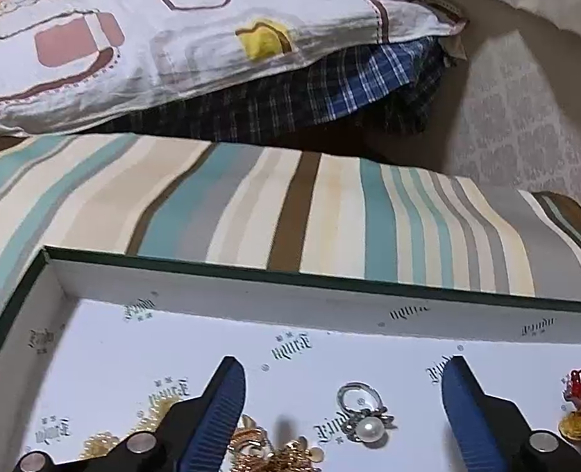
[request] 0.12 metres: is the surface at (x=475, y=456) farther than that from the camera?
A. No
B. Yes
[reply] A. No
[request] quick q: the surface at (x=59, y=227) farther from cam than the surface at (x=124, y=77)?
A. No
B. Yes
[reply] A. No
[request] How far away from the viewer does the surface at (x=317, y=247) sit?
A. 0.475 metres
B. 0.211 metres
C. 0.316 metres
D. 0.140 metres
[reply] B. 0.211 metres
